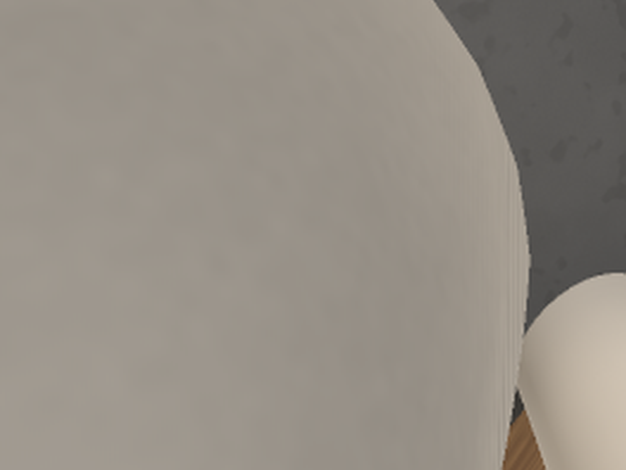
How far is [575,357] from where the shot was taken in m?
0.176

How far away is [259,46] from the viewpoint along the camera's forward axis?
1.6 cm

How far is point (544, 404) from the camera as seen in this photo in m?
0.181

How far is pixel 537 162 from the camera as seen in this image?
0.174m
